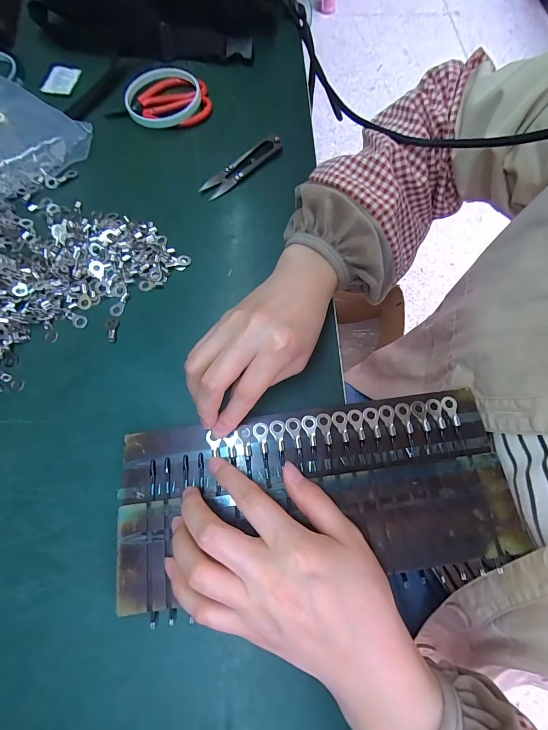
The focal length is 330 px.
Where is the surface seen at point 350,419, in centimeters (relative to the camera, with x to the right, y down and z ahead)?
(5.9, 4.2, 24.9)

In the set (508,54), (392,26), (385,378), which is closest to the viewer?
(385,378)

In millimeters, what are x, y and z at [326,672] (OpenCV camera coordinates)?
(29, 167, 176)

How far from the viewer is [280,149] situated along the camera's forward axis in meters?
0.35

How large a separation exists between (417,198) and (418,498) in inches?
9.69

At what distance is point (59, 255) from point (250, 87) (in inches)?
11.60

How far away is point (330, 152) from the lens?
4.726 feet

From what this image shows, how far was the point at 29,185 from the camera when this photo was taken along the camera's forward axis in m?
0.34

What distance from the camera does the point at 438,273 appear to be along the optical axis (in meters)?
1.17

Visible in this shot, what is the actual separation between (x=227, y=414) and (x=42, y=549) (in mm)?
157

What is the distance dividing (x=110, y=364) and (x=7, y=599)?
0.17m

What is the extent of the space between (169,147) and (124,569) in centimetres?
38.8

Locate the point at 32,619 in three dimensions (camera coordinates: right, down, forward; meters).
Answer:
(-0.158, 0.167, 0.216)

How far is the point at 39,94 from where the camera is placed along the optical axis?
37.8 centimetres

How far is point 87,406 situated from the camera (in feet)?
0.86

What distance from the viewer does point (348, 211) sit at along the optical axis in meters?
0.25

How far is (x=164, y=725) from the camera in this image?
0.20 m

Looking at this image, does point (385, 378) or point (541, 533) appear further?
point (385, 378)

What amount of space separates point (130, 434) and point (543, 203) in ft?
1.06

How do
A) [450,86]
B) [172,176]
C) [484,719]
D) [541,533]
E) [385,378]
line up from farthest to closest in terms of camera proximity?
[385,378] > [172,176] > [450,86] > [541,533] > [484,719]

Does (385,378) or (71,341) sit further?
(385,378)

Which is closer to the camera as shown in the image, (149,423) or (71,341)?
(149,423)

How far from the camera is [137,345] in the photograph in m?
0.28
